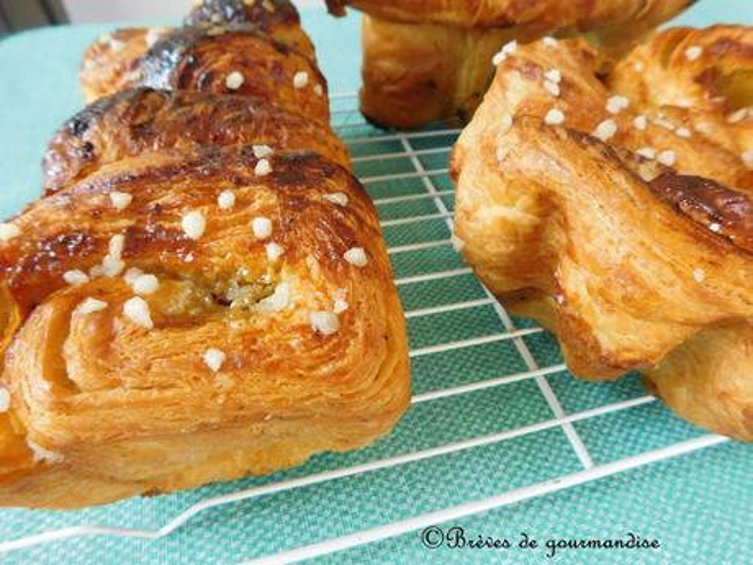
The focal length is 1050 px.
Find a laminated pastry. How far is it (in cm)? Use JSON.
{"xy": [177, 131], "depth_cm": 34.6}
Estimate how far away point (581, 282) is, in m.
0.315
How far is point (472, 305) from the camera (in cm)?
38.0
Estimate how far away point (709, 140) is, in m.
0.350
